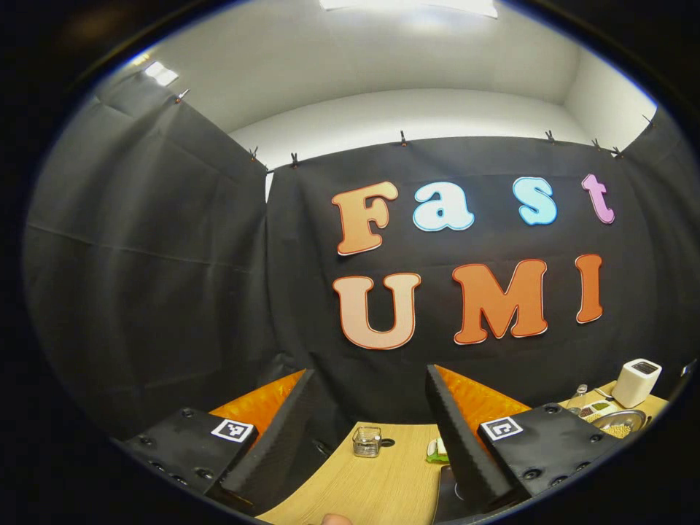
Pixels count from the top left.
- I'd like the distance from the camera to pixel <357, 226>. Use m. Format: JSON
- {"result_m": 0.867}
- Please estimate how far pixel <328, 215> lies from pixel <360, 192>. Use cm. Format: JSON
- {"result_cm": 16.5}
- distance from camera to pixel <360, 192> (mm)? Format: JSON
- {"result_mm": 887}
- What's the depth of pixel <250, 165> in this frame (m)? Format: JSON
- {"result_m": 0.910}
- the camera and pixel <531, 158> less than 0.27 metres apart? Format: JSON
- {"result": false}
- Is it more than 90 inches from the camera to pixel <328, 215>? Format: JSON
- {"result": false}
